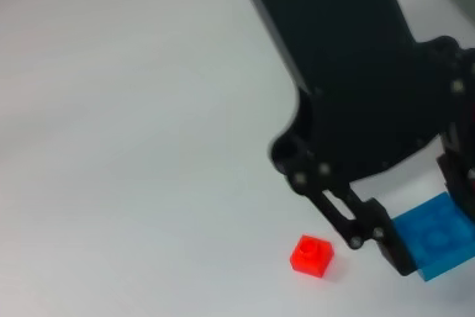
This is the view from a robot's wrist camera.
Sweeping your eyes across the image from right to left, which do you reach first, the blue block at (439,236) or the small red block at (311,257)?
the blue block

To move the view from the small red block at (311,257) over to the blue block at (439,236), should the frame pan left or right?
right

